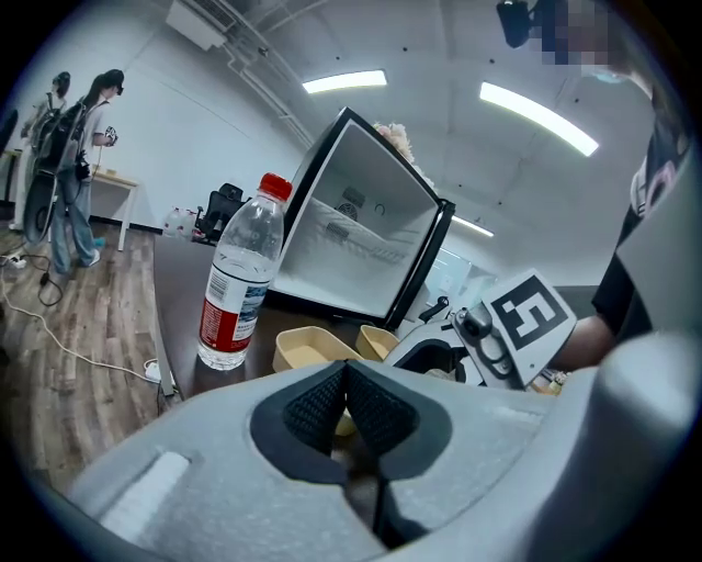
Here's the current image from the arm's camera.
Q: Am I right that the spot at pixel (x=218, y=290) is closer to the camera than the spot at pixel (x=383, y=161), or not? (yes/no)
A: yes
Q: For my depth test, please say which of the spot at pixel (x=211, y=283) and the spot at pixel (x=419, y=307) is the farther object. Answer in a sentence.
A: Between the spot at pixel (x=211, y=283) and the spot at pixel (x=419, y=307), the greater distance from the camera belongs to the spot at pixel (x=419, y=307).
Q: distance between the spot at pixel (x=230, y=165) and the spot at pixel (x=246, y=210)? Answer in a sentence.
A: The 3D distance between the spot at pixel (x=230, y=165) and the spot at pixel (x=246, y=210) comes to 134.5 in.
Q: From where this photo was taken, how far away is the spot at pixel (x=230, y=165)? Tell me briefly.
A: The spot at pixel (x=230, y=165) sits 86.5 in from the camera.
Q: Where along the depth axis is the spot at pixel (x=246, y=210), counting from the camera? Answer in a sentence.
A: The image puts the spot at pixel (x=246, y=210) at a depth of 5.3 in.
Q: Say how far the spot at pixel (x=383, y=161) is from the spot at pixel (x=468, y=298). Answer in a sentence.
A: The real-world distance between the spot at pixel (x=383, y=161) and the spot at pixel (x=468, y=298) is approximately 208.3 in.
Q: Guess how far the spot at pixel (x=468, y=298) is from the lens. Answer in a sentence.
A: The distance from the camera to the spot at pixel (x=468, y=298) is 167.5 in.
